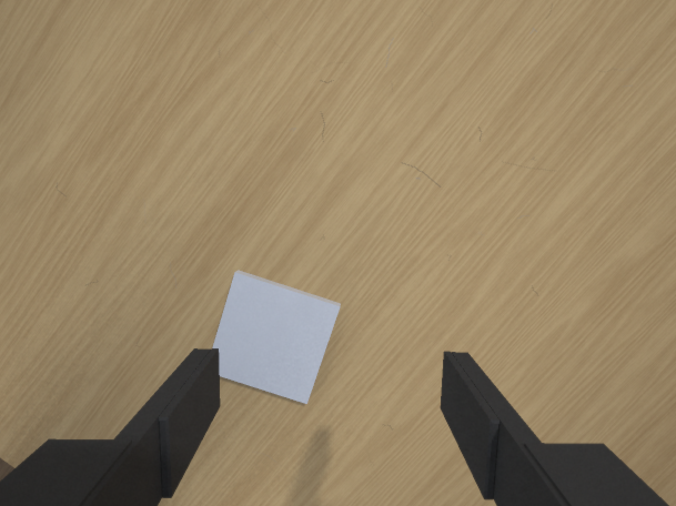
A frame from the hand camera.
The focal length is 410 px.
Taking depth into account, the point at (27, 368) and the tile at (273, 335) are 168 mm apart.
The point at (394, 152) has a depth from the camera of 245 mm.
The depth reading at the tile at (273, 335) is 258 mm.
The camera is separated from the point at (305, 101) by 243 mm.
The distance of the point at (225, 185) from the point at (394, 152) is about 104 mm.
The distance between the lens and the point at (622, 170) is 242 mm.
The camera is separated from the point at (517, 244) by 251 mm.
